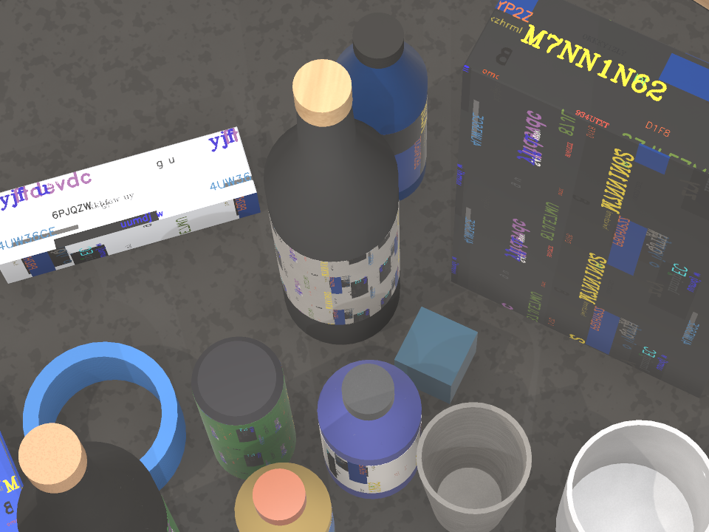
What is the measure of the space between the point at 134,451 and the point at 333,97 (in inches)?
13.63

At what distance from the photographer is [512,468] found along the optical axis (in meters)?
1.150

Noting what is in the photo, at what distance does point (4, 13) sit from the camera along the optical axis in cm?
133.3

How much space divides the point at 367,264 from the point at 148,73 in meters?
0.278

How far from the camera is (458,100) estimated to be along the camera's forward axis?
1300 millimetres

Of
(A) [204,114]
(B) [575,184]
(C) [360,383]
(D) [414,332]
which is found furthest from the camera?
(A) [204,114]

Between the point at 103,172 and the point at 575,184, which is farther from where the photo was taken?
the point at 103,172

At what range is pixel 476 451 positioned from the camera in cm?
117.9

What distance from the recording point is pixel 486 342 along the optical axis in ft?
4.063

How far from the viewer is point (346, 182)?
1039 millimetres

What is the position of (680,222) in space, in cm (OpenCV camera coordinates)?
(17.0, -2.3, 100.0)

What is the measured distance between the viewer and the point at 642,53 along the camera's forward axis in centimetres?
96.2

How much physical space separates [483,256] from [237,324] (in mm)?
173

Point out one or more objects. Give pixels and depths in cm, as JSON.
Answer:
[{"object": "bottle", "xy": [283, 501], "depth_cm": 108.4}]

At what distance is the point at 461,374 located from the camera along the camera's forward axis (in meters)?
1.218

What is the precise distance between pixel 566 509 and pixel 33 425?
329 mm

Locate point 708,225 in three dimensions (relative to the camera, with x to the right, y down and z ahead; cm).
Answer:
(18.2, -2.1, 98.8)
